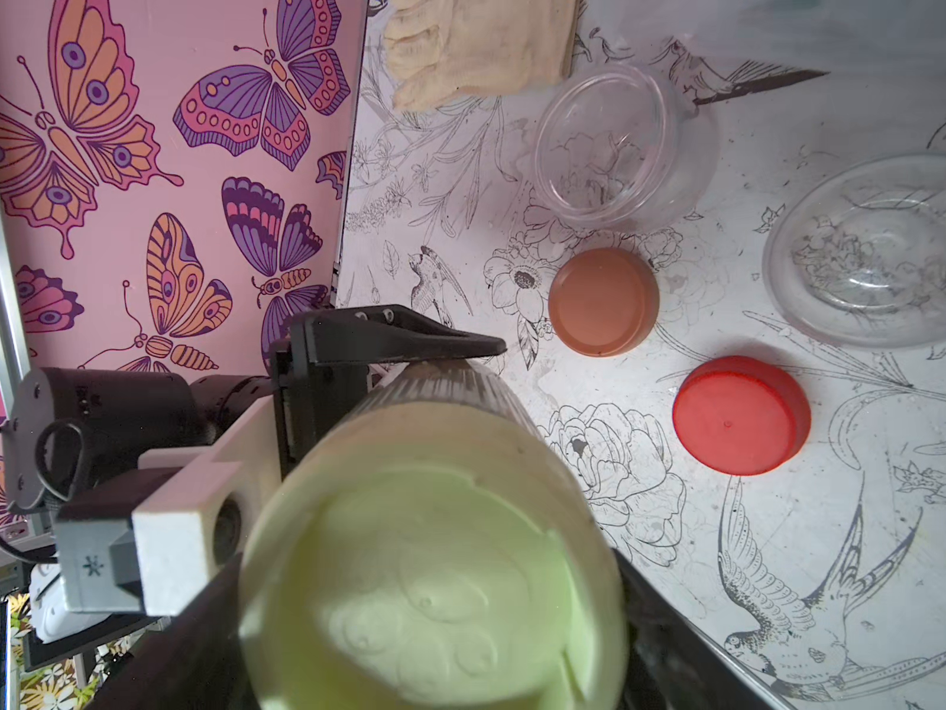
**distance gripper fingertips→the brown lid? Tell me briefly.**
27.7 cm.

